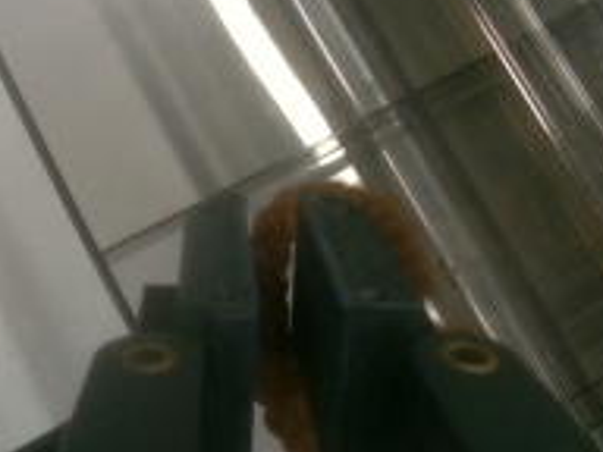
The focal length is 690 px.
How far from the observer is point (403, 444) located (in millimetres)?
77

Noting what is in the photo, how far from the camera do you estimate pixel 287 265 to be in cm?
10.5

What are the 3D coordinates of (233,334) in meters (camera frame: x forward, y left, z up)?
(0.077, 0.008, -0.012)

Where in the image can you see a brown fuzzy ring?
(274,343)

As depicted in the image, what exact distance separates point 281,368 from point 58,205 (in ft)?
0.429

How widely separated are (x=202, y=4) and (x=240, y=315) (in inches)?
6.90

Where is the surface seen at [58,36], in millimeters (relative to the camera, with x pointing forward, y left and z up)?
(212, 79, 62)

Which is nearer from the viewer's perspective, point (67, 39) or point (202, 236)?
point (202, 236)

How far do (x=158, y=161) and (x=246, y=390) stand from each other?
0.482ft

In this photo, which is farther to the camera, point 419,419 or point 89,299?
point 89,299

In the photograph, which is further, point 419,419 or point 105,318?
point 105,318

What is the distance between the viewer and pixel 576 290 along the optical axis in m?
0.242

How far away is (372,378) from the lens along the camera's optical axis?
0.078 meters

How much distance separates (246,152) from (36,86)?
71 millimetres

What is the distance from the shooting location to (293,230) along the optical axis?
106mm

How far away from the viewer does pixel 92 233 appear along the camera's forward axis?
20.4cm

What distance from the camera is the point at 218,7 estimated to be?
0.751ft

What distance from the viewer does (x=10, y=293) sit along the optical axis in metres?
0.194
